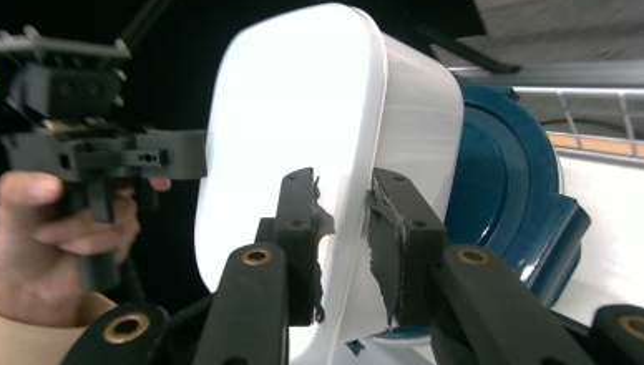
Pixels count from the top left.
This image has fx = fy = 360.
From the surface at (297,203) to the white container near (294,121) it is 0.065m.
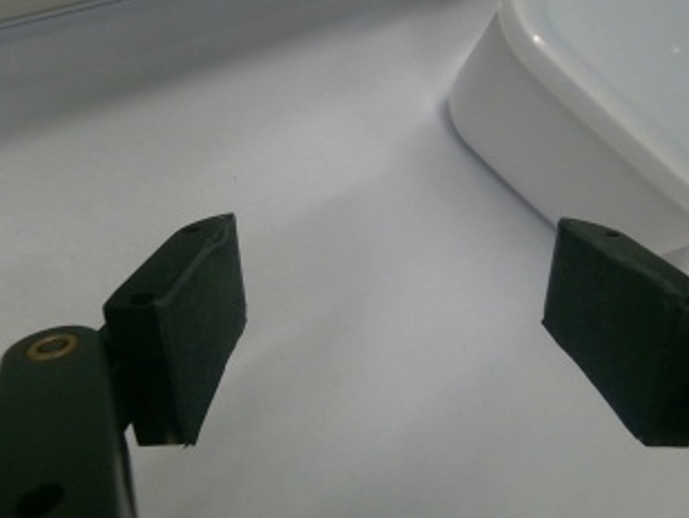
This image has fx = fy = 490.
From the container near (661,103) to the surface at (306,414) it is 0.162m.
